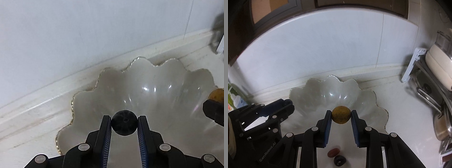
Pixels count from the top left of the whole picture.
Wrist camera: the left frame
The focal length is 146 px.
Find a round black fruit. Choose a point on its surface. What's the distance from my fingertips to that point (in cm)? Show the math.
Where the fingertips would meet: pixel (123, 120), depth ≈ 13.1 cm
Round black fruit: pixel (124, 123), depth ≈ 11.7 cm
Ahead = object depth − fingertip depth = 11.7 − 13.1 = -1.4 cm
Right of the fingertips ≈ 0.1 cm
Down from the fingertips ≈ -0.1 cm
Total distance = √(ahead² + right² + down²) = √((-1.4)² + 0.1² + (-0.1)²) = 1.4 cm
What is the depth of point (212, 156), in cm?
6.0
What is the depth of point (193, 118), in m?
0.236
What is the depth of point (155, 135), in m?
0.090
